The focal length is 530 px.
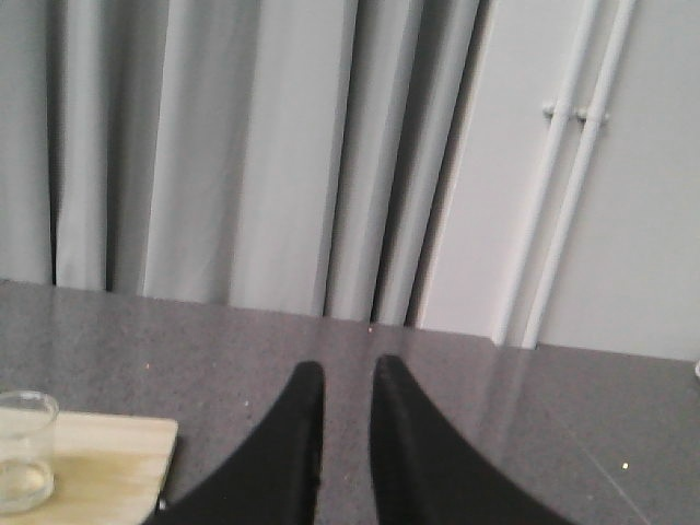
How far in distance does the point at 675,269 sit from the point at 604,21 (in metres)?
0.387

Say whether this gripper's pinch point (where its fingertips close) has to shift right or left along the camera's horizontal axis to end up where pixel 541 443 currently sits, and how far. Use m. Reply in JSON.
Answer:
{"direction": "right", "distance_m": 0.193}

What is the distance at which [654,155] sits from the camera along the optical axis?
772 millimetres

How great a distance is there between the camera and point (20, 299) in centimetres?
66.6

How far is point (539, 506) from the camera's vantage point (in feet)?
0.214

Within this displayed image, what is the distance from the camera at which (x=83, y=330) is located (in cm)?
61.6

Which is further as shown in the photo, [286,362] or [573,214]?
[573,214]

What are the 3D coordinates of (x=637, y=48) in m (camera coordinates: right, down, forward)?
(0.380, -0.272, 0.726)

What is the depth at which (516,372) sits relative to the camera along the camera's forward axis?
71.0cm

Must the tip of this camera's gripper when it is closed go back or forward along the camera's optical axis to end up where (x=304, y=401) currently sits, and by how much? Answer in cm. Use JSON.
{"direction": "back", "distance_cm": 2.5}

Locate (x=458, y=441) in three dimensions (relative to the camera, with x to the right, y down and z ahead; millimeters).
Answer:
(16, 29, 81)

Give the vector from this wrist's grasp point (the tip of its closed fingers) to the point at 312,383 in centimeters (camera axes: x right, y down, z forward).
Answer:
(-0.8, -0.7, -1.7)

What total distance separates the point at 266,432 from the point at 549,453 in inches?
20.95

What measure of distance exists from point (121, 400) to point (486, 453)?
13.75 inches

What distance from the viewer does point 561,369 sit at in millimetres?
748

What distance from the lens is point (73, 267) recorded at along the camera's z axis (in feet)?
2.365

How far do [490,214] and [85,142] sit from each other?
545 millimetres

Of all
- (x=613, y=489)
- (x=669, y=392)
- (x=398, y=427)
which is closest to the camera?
(x=398, y=427)

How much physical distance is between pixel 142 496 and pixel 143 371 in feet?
0.677

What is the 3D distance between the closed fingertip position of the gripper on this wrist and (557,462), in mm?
490

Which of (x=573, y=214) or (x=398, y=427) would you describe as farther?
(x=573, y=214)

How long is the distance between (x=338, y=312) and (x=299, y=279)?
79 mm

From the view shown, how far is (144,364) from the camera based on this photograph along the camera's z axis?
0.570 m

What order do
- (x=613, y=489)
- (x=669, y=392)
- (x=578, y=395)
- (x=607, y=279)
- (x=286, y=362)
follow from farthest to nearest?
(x=607, y=279) > (x=669, y=392) > (x=578, y=395) > (x=286, y=362) > (x=613, y=489)

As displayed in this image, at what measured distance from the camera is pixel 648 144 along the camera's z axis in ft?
2.512

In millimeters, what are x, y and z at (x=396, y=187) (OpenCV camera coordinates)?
(60, -91, 763)

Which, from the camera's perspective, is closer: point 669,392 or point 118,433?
point 118,433
